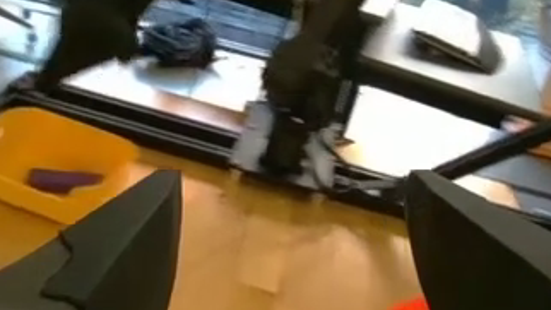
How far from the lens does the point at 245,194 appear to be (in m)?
0.69

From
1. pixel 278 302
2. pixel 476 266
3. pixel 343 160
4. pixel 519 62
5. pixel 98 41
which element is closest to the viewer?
pixel 476 266

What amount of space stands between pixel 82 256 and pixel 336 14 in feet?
2.04

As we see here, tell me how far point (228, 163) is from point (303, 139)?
104 millimetres

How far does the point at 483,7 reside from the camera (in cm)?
343.8

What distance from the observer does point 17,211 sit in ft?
1.82

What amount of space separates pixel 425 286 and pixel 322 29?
0.59 m

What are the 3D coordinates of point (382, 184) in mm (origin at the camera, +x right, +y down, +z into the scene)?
(138, 36, 736)

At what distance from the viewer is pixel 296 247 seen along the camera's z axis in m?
0.63

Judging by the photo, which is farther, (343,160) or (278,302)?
(343,160)

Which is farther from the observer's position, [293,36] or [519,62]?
[519,62]

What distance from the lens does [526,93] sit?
1.11 metres

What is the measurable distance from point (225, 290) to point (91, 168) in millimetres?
207

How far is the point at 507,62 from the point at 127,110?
2.990 feet

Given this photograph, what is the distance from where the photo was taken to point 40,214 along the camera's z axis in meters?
0.56

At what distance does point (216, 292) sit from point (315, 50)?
0.30 m

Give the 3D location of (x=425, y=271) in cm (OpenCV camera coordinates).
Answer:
(2.6, 2.0, 9.9)

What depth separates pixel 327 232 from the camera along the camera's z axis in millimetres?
666

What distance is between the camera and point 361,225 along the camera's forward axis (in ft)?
2.28

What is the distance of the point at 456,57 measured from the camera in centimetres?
117.3

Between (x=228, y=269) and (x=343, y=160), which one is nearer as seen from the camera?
(x=228, y=269)

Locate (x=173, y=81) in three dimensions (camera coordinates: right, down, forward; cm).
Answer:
(-57.0, -41.2, 303.5)

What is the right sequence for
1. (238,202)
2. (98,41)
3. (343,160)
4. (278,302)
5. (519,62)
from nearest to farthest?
(98,41) < (278,302) < (238,202) < (343,160) < (519,62)
